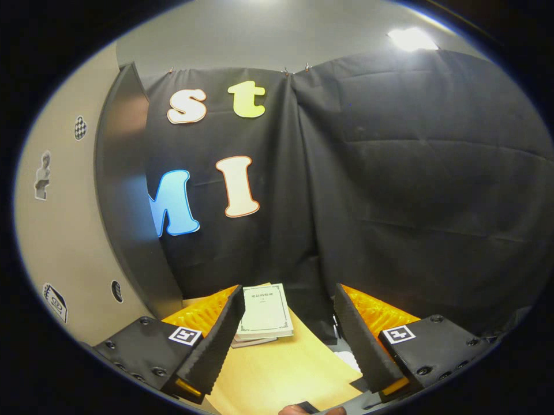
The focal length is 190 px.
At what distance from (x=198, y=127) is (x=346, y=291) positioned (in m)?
0.900

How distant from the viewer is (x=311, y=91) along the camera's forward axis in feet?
2.602

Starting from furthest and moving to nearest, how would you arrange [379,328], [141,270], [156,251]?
[156,251] > [141,270] > [379,328]

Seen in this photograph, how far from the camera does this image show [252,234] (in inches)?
35.43

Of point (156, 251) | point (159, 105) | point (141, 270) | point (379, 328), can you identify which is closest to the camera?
point (379, 328)

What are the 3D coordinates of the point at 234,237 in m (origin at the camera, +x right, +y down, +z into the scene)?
(-0.208, 0.164, 0.854)

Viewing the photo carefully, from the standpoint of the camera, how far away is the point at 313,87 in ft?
2.588

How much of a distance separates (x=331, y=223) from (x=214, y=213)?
53.1cm

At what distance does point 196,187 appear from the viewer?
0.760 meters

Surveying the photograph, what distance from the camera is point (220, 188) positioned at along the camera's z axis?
0.814 meters

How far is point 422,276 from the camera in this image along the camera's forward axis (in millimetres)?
508

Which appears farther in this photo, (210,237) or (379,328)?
(210,237)

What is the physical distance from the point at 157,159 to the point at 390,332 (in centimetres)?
89.0

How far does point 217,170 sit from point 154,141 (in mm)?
346

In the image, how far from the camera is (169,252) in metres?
0.712

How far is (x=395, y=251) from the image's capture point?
607mm

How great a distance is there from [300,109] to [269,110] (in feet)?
0.557

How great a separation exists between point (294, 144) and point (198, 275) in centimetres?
87.4

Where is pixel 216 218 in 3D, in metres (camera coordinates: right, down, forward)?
(-0.278, 0.054, 0.812)

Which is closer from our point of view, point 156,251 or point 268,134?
point 156,251

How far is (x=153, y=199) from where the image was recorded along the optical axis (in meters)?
0.662

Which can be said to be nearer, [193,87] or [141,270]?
[141,270]

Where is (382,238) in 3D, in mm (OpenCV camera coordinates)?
(428, 144, 647)
